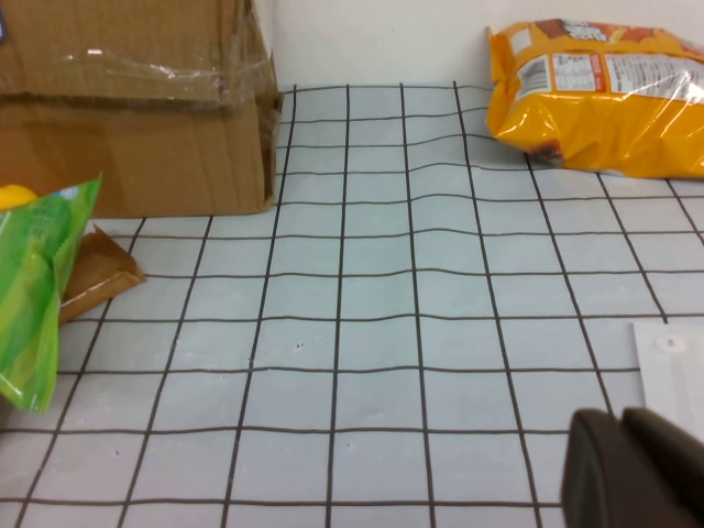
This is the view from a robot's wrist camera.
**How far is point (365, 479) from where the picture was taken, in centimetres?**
~32.4 centimetres

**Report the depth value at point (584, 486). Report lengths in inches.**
~4.2 inches

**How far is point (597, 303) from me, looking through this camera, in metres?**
~0.413 metres

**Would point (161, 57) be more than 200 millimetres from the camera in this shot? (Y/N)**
Y

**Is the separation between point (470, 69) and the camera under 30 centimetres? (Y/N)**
N

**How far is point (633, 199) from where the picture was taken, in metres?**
~0.492 metres

